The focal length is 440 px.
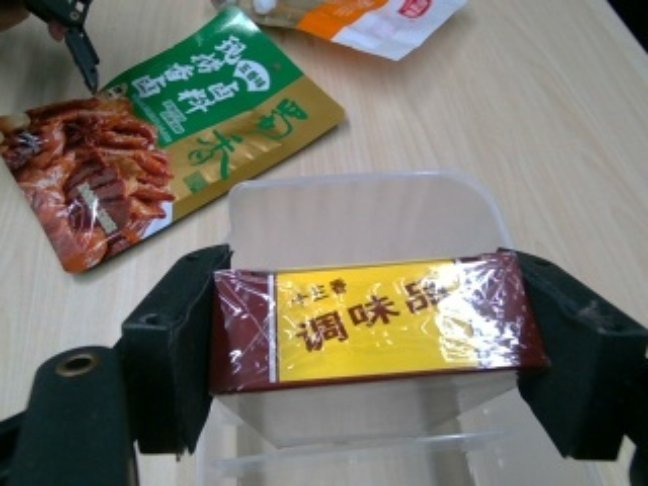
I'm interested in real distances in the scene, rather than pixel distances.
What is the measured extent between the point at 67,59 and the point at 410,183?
0.339 m

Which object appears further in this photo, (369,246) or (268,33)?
(268,33)

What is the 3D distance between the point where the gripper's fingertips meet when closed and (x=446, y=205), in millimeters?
131

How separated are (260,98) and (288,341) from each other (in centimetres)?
32.2

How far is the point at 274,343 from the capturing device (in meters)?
0.070

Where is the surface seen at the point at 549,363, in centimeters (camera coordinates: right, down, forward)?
(3.8, 2.1, 7.5)

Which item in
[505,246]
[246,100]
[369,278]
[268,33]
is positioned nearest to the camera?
[369,278]

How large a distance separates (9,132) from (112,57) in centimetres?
11.2

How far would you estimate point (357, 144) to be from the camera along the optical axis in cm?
34.6

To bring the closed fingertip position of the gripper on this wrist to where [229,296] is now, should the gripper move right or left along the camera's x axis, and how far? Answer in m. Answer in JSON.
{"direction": "left", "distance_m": 0.024}

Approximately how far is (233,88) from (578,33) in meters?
0.338

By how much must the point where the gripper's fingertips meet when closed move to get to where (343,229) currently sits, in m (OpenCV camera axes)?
(0.003, -0.014, 0.133)

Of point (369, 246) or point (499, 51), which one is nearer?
point (369, 246)

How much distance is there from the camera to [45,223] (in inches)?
11.54

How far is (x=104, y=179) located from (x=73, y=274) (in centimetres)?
7.0

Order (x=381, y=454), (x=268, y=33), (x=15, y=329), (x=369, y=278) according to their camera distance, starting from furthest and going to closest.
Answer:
(x=268, y=33) → (x=15, y=329) → (x=381, y=454) → (x=369, y=278)

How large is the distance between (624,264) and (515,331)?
0.283 m

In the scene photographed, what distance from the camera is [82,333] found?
0.262 meters

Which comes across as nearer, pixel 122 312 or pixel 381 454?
pixel 381 454

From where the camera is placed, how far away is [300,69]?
0.369 metres

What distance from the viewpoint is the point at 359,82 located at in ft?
1.255

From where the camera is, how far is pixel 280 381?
68 millimetres

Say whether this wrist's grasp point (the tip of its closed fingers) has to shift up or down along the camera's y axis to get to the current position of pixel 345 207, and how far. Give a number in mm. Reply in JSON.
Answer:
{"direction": "up", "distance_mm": 25}

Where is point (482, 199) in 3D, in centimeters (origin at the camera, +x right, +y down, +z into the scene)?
(7.5, -2.1, 21.0)

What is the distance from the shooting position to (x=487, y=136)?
356 millimetres

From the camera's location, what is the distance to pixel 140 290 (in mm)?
278

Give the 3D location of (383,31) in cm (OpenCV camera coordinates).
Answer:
(5.0, -17.7, 36.9)
